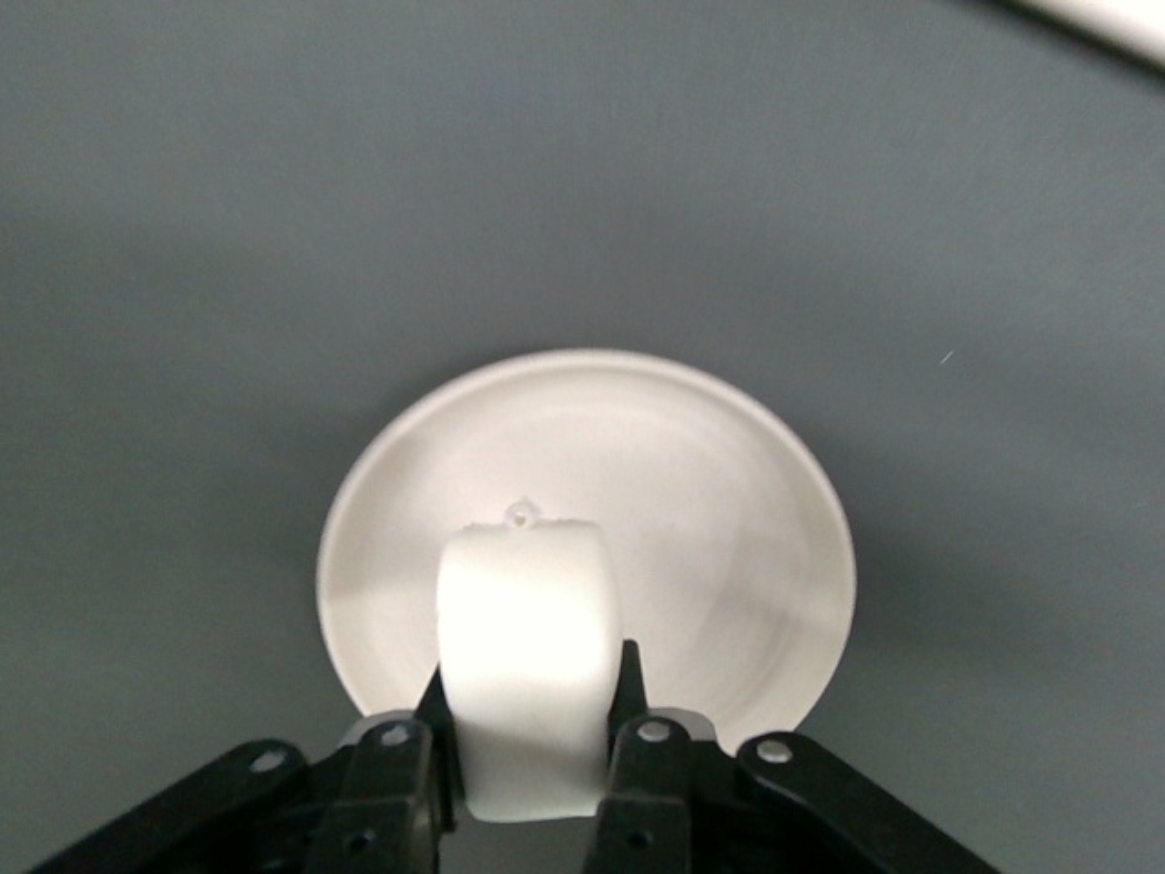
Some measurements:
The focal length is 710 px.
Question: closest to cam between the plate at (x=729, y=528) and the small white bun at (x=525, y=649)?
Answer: the small white bun

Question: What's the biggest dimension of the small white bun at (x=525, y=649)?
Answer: 5.6 centimeters

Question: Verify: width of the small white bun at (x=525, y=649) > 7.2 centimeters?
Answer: no

